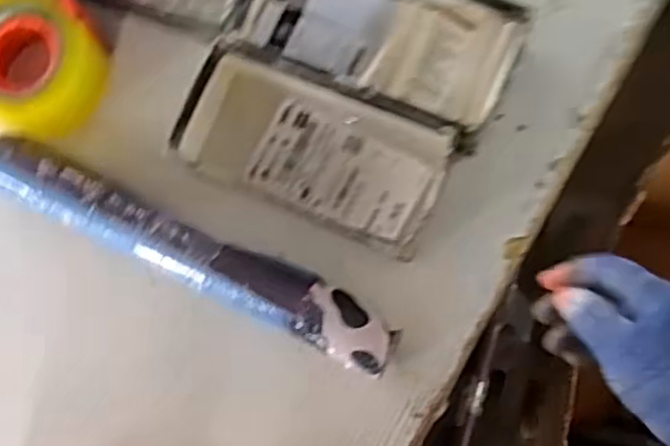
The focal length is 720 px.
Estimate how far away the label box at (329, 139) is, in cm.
59.0
